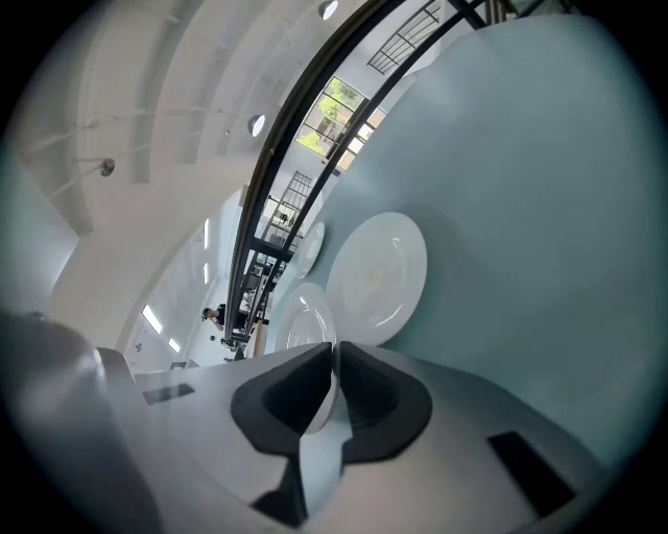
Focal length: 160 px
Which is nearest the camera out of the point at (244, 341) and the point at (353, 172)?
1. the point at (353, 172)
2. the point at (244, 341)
1.
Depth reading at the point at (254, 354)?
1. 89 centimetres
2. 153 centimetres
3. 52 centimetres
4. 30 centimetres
1.
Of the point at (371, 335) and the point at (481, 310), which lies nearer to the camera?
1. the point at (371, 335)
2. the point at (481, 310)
2.
